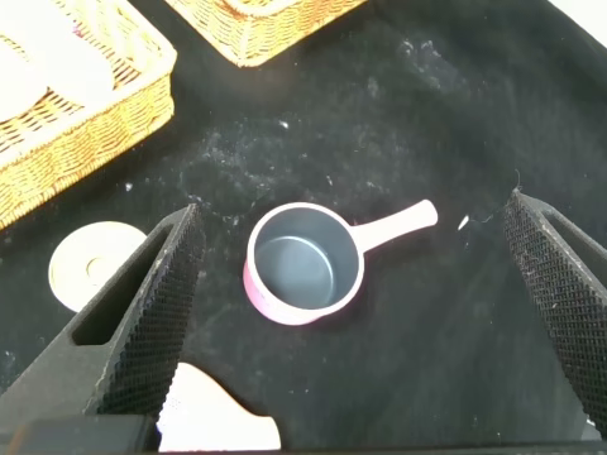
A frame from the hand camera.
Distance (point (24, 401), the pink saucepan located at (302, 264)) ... 29.0 cm
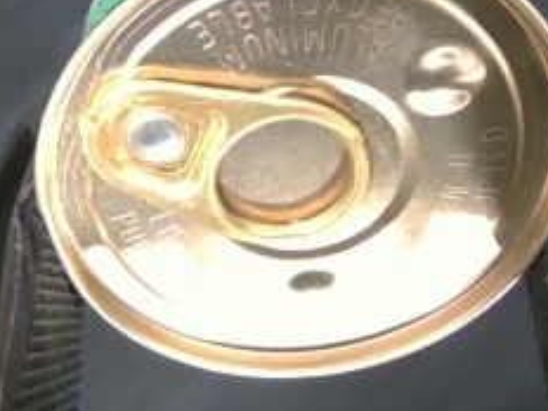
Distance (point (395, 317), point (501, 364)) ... 16.1 cm
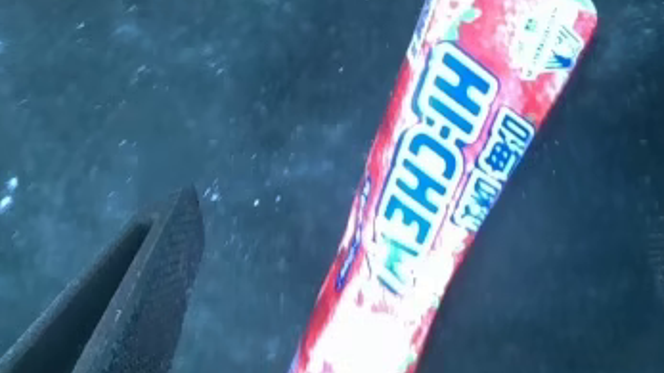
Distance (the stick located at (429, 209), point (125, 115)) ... 7.0 cm
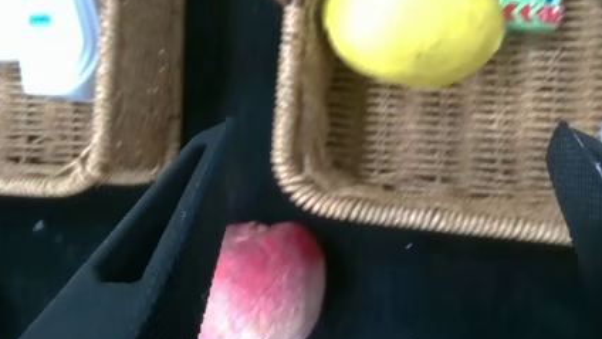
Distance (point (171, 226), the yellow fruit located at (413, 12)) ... 13.5 cm
